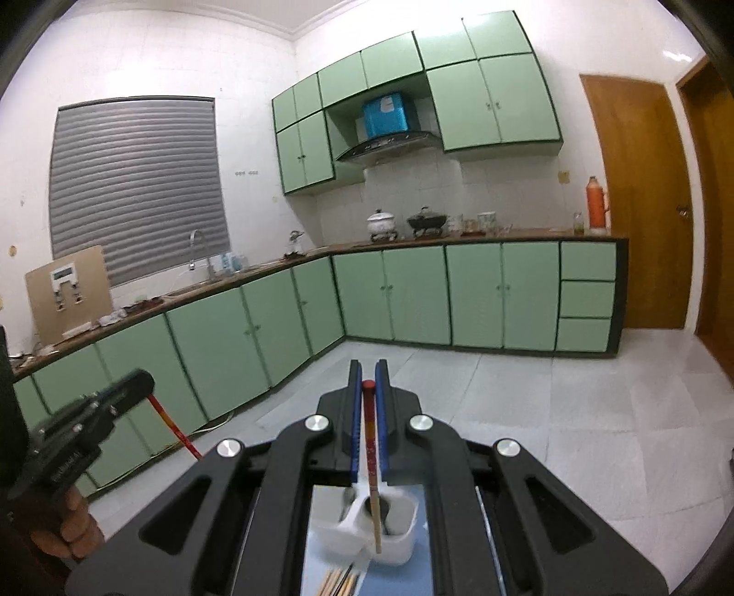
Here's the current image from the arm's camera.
Question: what depth is pixel [499, 364] at
[cm] Leave out the unit.
Answer: 163

Question: what depth is pixel [292, 75] at
[cm] Leave out the unit.
Answer: 235

Question: what depth is pixel [276, 296] at
[cm] Leave out the unit.
Answer: 179

Question: what depth is pixel [519, 136] at
[cm] Leave out the unit.
Answer: 131

Question: what depth is pixel [216, 91] at
[cm] Leave out the unit.
Answer: 169

Question: what depth is pixel [276, 188] at
[cm] Leave out the unit.
Answer: 240

Question: Please report the distance between the lens and pixel [236, 76]. [cm] Leave out the unit.
Answer: 181

Question: How far is pixel [236, 76] away from pixel [292, 75] in cm? Leave out the unit.
Answer: 79

